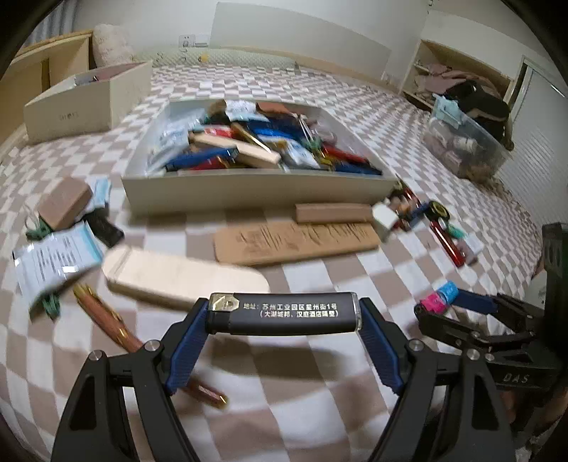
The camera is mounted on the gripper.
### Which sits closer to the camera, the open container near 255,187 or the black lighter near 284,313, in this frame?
The closer one is the black lighter.

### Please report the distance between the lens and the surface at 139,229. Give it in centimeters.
The surface at 139,229 sits about 17.5 centimeters away.

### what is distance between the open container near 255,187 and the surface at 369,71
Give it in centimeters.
Around 158.0 centimeters.

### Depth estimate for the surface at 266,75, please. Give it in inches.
28.5 inches or so.

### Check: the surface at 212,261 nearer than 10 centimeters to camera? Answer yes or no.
no

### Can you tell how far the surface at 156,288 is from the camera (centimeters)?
Close to 13.0 centimeters.

